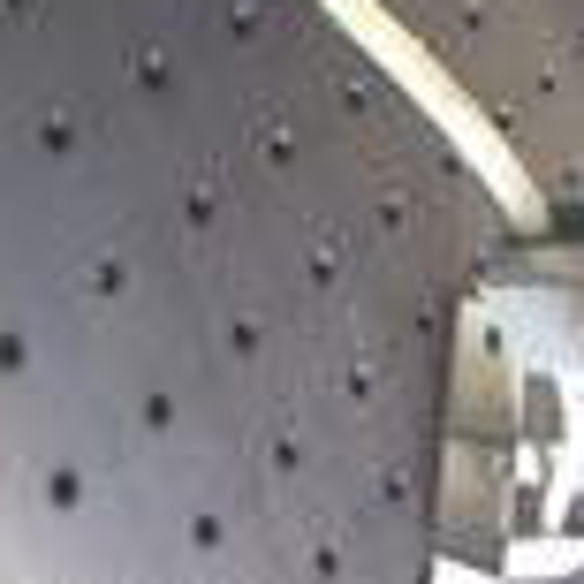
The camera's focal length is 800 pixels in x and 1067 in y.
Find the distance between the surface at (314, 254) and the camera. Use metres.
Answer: Approximately 0.191 m.
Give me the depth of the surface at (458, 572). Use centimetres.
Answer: About 21.2 cm from the camera.
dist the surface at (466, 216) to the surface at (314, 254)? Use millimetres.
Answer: ~52 mm
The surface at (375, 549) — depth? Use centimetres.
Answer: Around 20.0 cm.
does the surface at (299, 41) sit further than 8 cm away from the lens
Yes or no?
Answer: yes
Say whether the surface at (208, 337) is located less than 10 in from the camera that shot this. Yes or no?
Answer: yes
